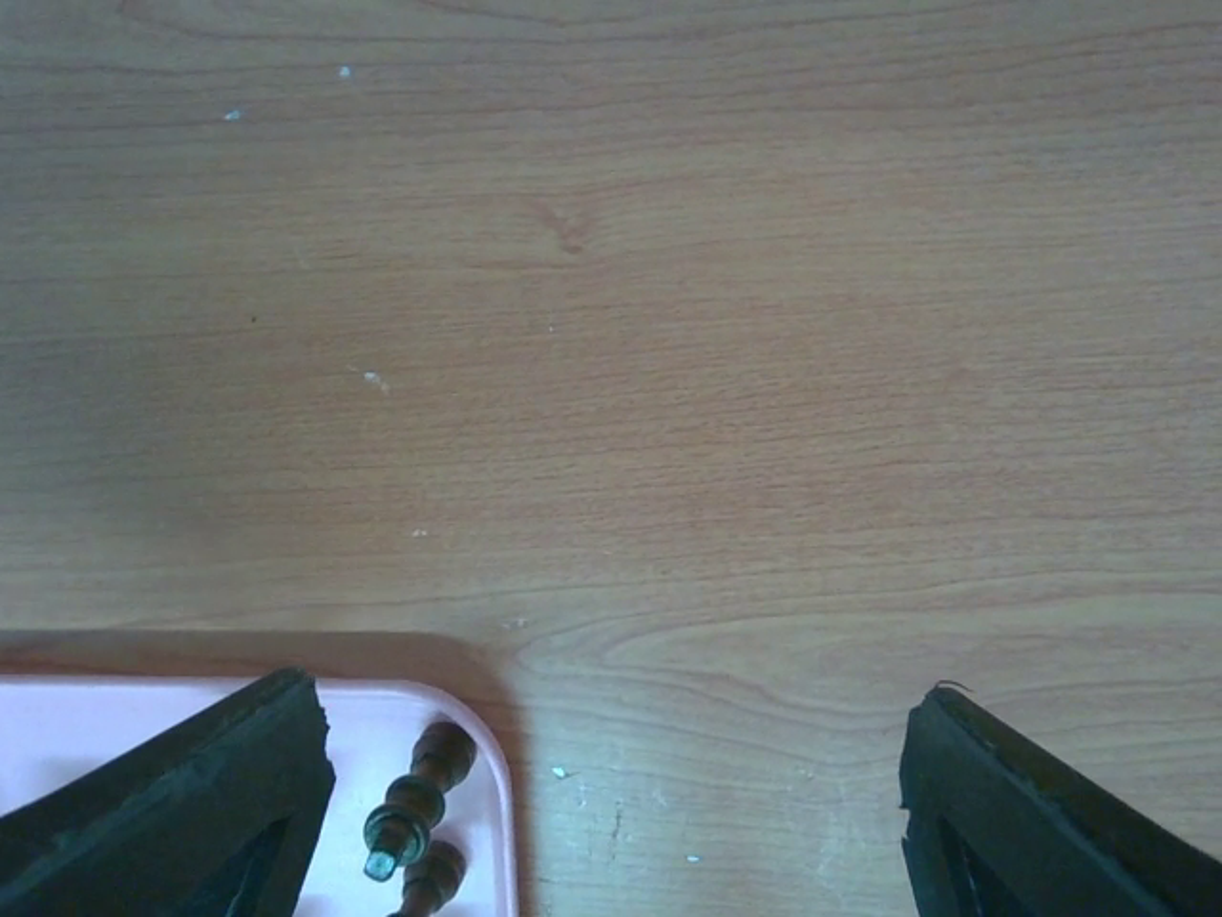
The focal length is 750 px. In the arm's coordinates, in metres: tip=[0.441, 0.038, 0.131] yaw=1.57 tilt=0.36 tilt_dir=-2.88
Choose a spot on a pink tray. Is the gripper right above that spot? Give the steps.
Pink tray: at (65, 726)
Spot straight below the gripper: (664, 533)
Error right in the image: about -0.192 m
Error up in the image: about -0.068 m
Image right, in the arm's axes = (cos(yaw), sin(yaw)) = (cos(1.57), sin(1.57)) = (0.001, 1.000)
Image up, in the arm's axes = (-sin(yaw), cos(yaw)) = (-1.000, 0.001)
Move = error right * image right + error up * image up = -0.192 * (0.001, 1.000) + (-0.068) * (-1.000, 0.001) = (0.068, -0.192) m
Target = tip + move = (0.441, 0.038) + (0.068, -0.192) = (0.509, -0.154) m
Length of the move = sqrt(0.068^2 + (-0.192)^2) = 0.204 m
Lined up (within 0.02 m)? 0.204 >= 0.02, so no
